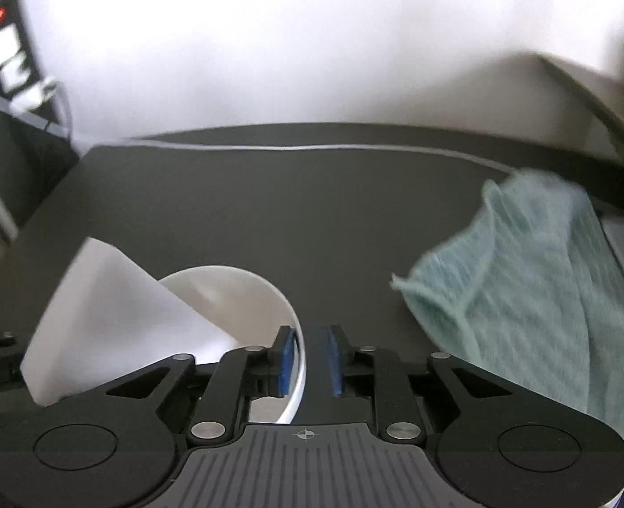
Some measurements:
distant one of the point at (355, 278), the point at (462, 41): point at (462, 41)
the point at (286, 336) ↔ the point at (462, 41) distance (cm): 38.3
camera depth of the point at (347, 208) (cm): 29.5
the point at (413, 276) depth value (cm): 21.4
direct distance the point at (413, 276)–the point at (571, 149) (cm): 37.6
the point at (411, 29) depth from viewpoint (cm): 30.3
